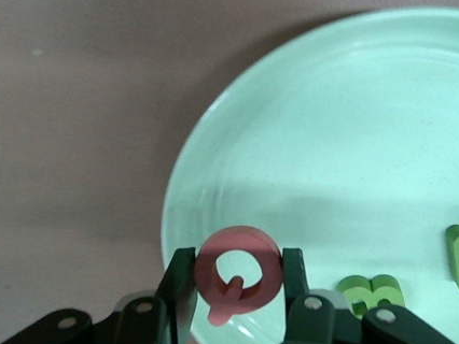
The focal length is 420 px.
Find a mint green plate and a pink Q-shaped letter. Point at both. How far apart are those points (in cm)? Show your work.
Mint green plate: at (388, 128), depth ≈ 17.7 cm
Pink Q-shaped letter: at (231, 299), depth ≈ 14.9 cm
Offset across the image ≈ 8.9 cm
Depth offset = 17.7 − 14.9 = 2.8 cm
Straight-line distance = √(offset across the image² + depth offset²) = √(8.9² + 2.8²) = 9.3 cm
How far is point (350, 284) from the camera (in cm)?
19.8
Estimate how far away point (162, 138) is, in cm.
18.8
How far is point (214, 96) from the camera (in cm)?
18.1
